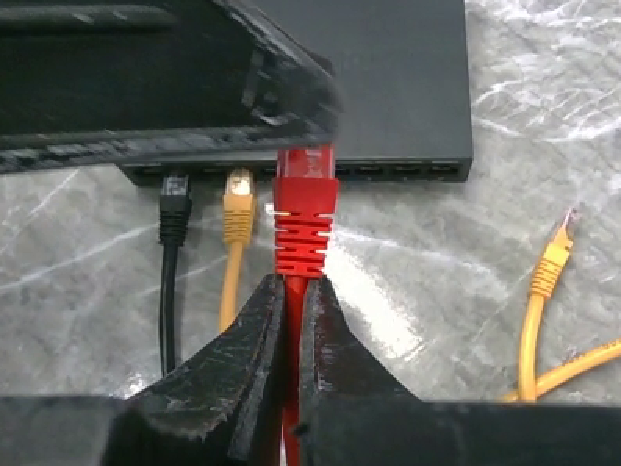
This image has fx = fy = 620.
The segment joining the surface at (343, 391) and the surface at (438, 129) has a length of 0.200 m.
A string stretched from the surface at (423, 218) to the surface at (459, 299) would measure 0.040 m.
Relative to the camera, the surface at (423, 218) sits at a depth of 0.278 m.
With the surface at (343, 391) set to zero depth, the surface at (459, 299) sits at 0.182 m.
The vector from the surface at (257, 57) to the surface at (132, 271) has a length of 0.196 m.
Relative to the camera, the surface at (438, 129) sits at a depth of 0.264 m.
